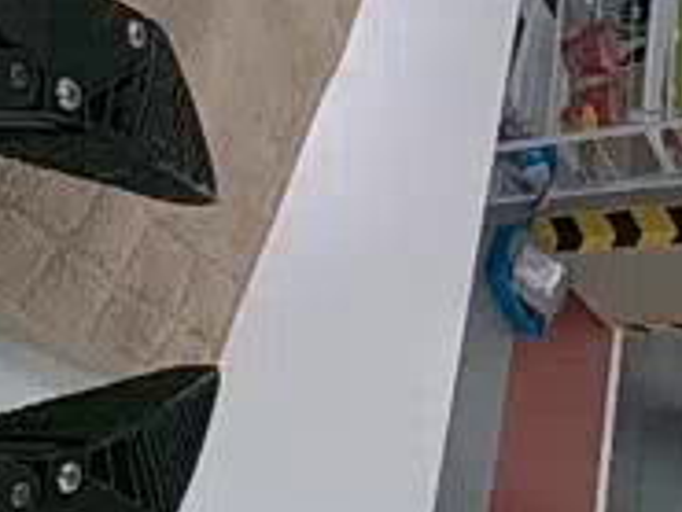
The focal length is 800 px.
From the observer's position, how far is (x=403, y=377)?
48.3 centimetres

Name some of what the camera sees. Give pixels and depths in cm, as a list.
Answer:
- towel (71, 244): 32.1 cm

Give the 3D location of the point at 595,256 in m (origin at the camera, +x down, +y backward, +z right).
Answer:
(-0.001, -2.504, 0.825)

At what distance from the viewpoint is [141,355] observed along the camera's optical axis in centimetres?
34.2

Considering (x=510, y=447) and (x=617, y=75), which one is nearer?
(x=617, y=75)

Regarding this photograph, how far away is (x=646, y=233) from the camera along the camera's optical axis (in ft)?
7.468

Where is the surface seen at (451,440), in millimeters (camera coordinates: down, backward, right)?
(495, -2121, 300)

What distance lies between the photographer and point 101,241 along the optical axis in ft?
1.086

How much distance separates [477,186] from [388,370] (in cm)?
16.8

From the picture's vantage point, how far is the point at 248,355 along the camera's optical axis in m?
0.389

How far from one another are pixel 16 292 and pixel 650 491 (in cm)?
364.5

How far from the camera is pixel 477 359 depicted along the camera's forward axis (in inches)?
88.61

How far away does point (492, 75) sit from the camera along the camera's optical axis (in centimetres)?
60.0

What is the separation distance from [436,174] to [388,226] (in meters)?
0.068

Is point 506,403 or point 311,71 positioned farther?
point 506,403

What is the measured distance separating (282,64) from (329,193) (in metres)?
0.073

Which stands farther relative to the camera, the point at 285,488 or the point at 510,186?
the point at 510,186

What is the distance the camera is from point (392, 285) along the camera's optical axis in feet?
1.590
